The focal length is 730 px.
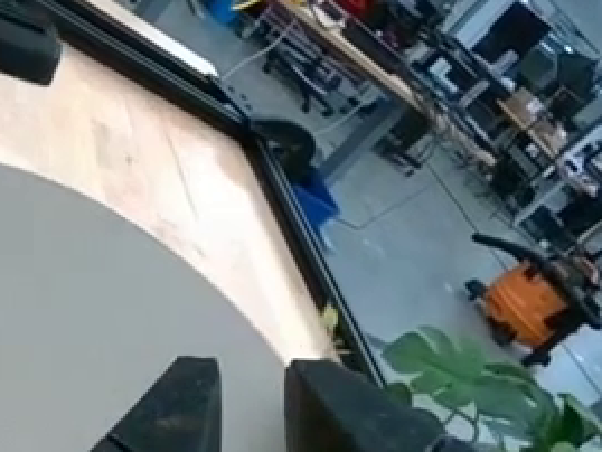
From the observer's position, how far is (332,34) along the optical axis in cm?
250.9

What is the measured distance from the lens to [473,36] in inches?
188.08

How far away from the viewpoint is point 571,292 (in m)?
3.622

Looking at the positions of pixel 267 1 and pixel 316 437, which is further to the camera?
pixel 267 1

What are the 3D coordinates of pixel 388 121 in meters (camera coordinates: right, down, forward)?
(0.353, -0.439, 3.183)

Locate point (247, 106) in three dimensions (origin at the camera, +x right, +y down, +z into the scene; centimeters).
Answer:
(-6.1, -12.9, 78.7)

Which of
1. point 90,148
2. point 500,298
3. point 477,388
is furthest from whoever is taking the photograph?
point 500,298

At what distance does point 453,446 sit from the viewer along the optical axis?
0.076m

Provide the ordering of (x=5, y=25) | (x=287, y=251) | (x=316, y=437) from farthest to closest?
1. (x=287, y=251)
2. (x=5, y=25)
3. (x=316, y=437)

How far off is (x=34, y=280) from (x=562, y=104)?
479.2 cm

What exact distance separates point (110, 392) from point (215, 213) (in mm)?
261

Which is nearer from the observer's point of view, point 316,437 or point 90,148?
point 316,437

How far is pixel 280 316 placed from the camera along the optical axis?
546 mm

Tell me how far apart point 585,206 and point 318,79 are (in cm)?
195.7

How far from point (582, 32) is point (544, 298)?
2110 millimetres

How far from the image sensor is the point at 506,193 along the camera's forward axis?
4853mm

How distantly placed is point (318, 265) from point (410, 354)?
0.222m

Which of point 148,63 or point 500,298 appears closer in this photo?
point 148,63

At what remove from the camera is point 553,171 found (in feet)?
15.613

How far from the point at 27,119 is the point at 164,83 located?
223 mm

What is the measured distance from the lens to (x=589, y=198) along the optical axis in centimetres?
477.8

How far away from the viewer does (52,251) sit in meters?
0.394

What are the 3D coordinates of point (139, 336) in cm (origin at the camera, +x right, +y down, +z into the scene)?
(-9.2, 6.3, 39.9)
